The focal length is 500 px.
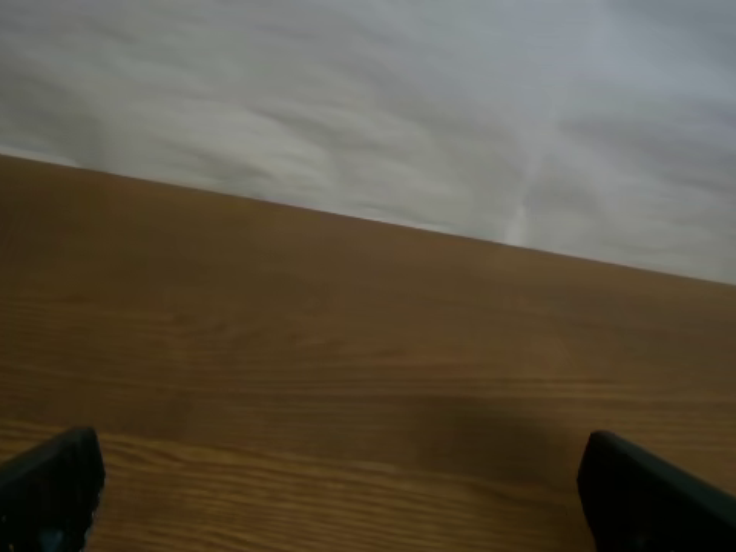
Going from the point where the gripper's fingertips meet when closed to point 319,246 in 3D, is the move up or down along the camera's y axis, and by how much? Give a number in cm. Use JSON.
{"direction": "up", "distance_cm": 7.0}

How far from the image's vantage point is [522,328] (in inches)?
19.68

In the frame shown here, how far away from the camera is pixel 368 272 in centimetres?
53.1

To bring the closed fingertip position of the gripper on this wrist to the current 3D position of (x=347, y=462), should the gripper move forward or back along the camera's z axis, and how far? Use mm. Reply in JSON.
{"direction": "forward", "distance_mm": 214}

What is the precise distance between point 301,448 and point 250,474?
0.037m

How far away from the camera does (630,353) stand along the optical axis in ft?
1.664

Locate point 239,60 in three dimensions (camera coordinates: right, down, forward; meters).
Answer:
(-0.143, -0.240, 0.544)

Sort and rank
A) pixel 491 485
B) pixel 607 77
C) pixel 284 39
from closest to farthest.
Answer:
pixel 491 485, pixel 284 39, pixel 607 77

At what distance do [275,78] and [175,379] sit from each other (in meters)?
0.370

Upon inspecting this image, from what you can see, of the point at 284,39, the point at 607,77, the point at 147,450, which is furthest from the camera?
the point at 607,77

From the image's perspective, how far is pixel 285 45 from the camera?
54.0 cm

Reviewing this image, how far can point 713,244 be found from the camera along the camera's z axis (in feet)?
2.286

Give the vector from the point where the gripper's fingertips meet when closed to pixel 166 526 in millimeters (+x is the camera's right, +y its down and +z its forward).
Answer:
(-98, 93, 152)

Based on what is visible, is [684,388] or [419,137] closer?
[684,388]

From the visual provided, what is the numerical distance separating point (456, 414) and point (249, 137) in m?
0.402

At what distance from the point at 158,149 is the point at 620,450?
610mm

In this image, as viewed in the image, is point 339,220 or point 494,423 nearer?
point 494,423

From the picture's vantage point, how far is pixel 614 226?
674mm

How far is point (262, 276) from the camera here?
47.4 centimetres

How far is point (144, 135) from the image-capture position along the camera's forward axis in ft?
1.894

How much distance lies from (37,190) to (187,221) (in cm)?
16.7

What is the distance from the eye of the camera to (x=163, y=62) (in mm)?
538

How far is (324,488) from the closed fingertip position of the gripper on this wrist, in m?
0.215

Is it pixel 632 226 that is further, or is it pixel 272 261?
pixel 632 226

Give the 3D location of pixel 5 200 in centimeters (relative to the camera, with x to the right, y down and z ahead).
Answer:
(-37.6, -7.9, 48.8)

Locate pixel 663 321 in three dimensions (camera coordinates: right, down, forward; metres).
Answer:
(0.335, 0.052, 0.585)

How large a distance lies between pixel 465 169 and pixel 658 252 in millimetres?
301
